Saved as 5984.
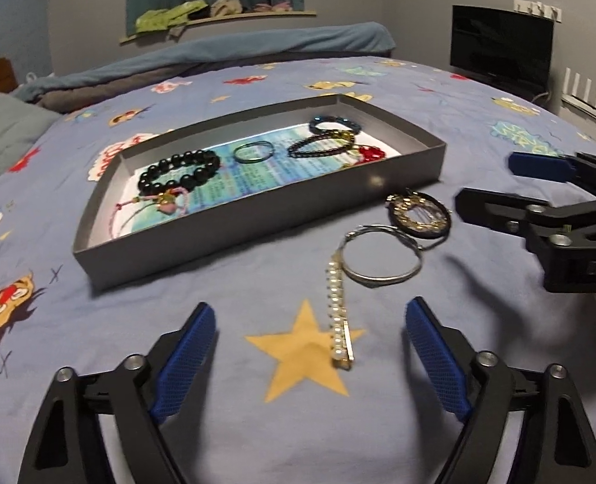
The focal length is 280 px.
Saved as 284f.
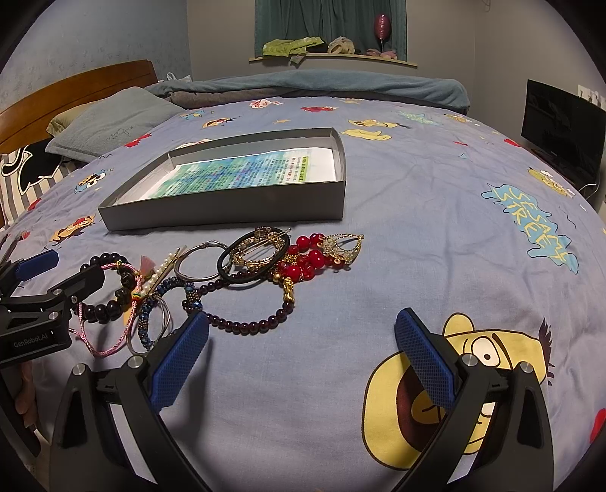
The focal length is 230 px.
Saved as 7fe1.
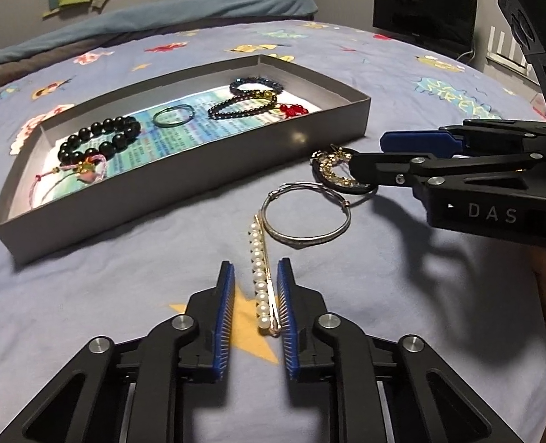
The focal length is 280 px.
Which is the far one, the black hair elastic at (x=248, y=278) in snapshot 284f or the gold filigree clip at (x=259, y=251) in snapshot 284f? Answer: The gold filigree clip
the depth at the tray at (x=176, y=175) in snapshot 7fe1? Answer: 15.1 cm
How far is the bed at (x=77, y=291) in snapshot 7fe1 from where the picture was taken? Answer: 11.2 cm
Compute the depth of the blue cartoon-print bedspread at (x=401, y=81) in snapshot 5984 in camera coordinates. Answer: 57.5 cm
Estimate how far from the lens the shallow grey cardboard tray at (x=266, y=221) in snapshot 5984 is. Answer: 17.5 cm
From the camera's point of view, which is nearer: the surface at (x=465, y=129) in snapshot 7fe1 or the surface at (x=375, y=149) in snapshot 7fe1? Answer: The surface at (x=465, y=129) in snapshot 7fe1
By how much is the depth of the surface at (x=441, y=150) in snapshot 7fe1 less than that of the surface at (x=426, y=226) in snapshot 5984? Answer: 2.5 cm
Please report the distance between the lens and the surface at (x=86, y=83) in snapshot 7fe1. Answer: 41.8 cm
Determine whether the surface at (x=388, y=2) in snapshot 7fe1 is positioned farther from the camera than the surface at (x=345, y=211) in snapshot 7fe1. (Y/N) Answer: Y
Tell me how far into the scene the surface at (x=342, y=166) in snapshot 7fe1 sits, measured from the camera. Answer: 18.6 cm
